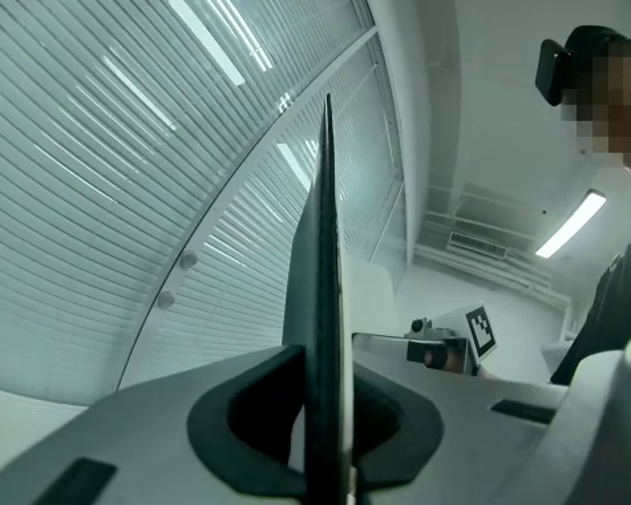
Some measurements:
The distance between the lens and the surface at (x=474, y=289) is 3.697 metres.
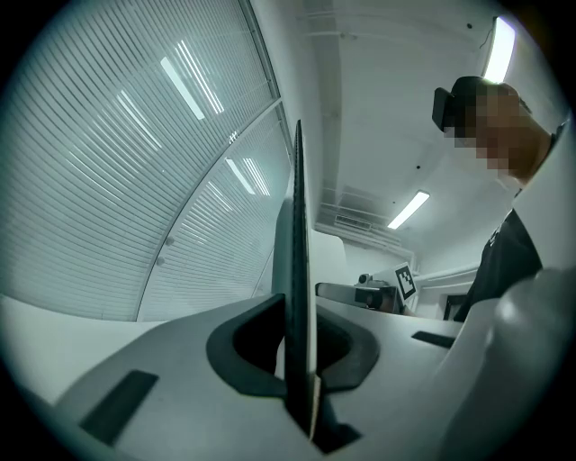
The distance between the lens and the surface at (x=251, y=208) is 1.188 metres.
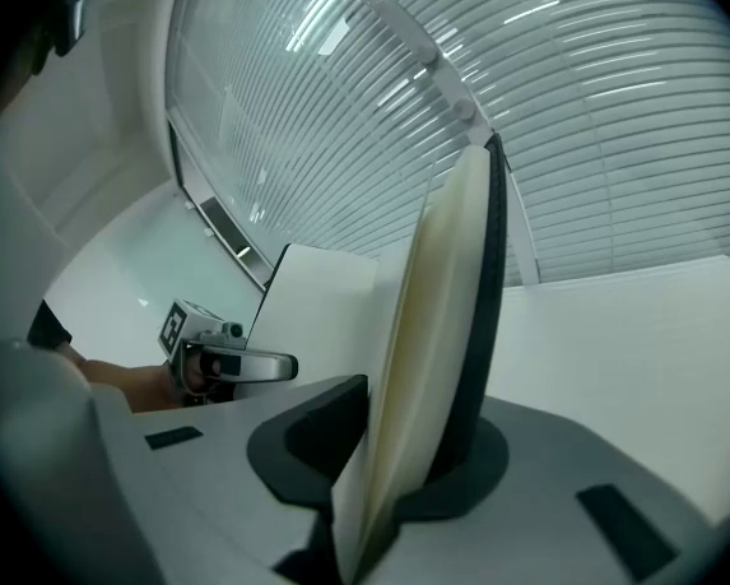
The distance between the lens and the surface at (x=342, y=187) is 0.440 metres.
